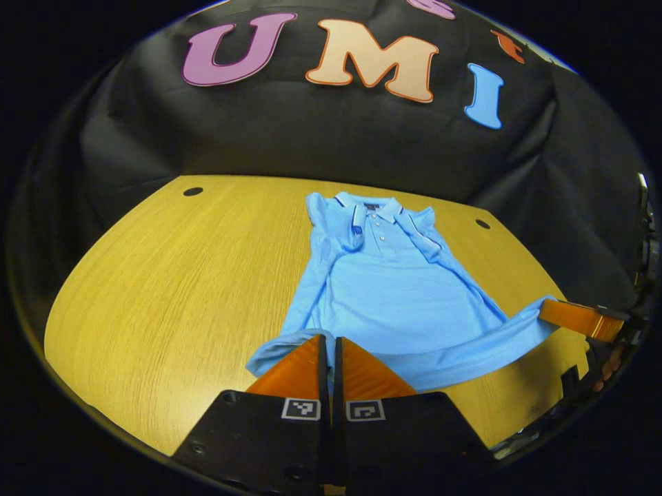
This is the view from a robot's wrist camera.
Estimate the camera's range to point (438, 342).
Point (438, 342) has a depth from the camera of 221 mm.

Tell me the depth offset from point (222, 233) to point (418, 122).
Point (418, 122) is more remote from the camera than point (222, 233) by 119 mm.

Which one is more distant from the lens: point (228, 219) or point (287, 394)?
When point (228, 219) and point (287, 394) are compared by camera distance, the farther is point (228, 219).

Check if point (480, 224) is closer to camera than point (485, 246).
no

